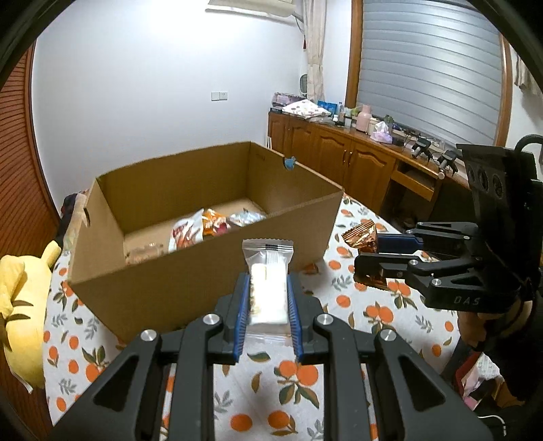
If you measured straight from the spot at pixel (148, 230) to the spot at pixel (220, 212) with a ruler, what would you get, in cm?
Roughly 14.5 centimeters.

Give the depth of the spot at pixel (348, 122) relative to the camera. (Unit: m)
Roughly 1.630 meters.

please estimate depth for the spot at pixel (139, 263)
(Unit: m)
Roughly 0.130 meters.

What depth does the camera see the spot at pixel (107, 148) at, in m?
Roughly 1.392 meters.

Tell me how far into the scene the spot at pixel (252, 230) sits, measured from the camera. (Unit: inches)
Roughly 7.2 inches.

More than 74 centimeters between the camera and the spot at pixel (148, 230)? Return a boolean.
False

